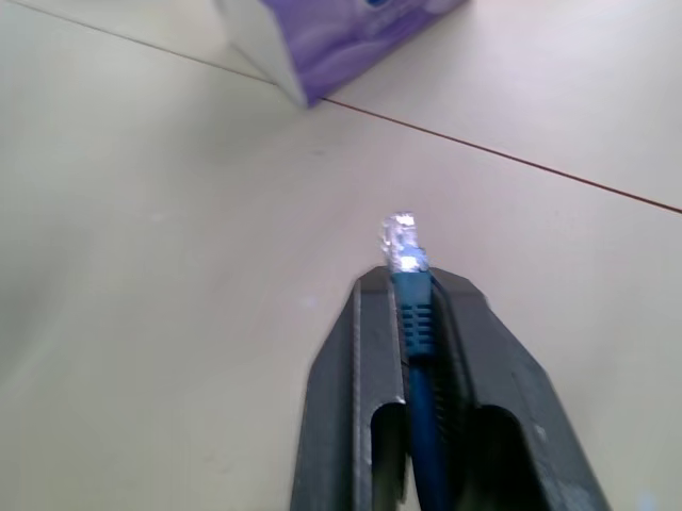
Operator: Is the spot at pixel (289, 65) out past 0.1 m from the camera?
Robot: yes
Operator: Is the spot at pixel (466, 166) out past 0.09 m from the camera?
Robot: yes
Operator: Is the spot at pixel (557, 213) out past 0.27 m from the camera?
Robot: no
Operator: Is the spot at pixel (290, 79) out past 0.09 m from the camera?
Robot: yes
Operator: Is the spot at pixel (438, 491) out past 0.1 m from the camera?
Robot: no
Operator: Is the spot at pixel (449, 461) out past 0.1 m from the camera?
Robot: no
